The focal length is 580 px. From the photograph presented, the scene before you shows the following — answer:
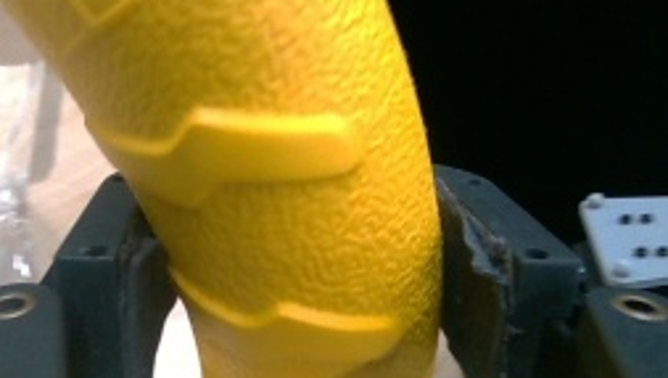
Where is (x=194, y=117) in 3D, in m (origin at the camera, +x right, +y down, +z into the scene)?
(-0.018, -0.009, 0.072)

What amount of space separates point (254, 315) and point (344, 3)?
4.4 cm

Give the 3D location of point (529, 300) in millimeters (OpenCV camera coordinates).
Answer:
(26, 15, 82)

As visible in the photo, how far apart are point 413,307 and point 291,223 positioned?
25 mm

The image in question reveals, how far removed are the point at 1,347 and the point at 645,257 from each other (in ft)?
0.735

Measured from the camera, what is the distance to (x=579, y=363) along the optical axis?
0.078 m

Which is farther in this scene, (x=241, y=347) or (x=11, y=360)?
(x=241, y=347)

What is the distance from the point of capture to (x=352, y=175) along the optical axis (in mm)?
79

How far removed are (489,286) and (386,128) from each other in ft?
0.088

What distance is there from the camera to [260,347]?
0.083 meters

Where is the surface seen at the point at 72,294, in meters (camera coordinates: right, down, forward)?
(-0.035, 0.014, 0.073)

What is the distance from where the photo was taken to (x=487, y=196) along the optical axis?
0.336 ft

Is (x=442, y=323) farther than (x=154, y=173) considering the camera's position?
Yes

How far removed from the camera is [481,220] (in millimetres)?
93

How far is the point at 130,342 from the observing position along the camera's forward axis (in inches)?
2.97

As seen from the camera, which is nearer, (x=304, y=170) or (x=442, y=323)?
(x=304, y=170)

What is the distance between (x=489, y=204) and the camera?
0.099 meters

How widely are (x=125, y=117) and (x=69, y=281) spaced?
23 millimetres

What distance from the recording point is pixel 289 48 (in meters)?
0.072

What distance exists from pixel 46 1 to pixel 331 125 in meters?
0.040

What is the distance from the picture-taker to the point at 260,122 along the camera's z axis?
73mm
